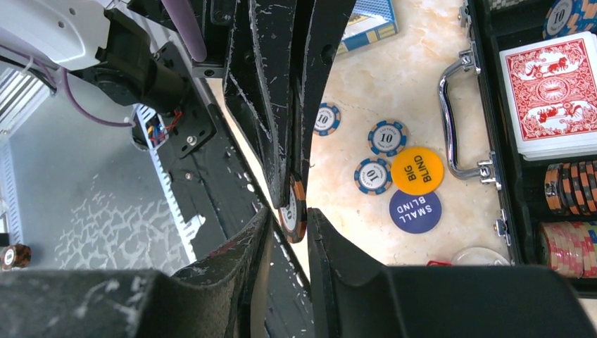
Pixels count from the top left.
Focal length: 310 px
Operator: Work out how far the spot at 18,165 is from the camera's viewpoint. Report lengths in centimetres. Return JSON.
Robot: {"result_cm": 62.8}
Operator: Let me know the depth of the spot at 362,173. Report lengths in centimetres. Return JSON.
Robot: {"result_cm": 32.3}
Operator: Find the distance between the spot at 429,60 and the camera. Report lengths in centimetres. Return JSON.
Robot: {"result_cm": 31.8}
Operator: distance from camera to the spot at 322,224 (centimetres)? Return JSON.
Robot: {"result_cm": 11.6}
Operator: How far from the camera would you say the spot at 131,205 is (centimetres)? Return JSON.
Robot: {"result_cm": 46.2}
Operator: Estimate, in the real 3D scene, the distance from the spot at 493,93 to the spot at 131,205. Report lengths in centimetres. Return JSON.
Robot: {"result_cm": 48.4}
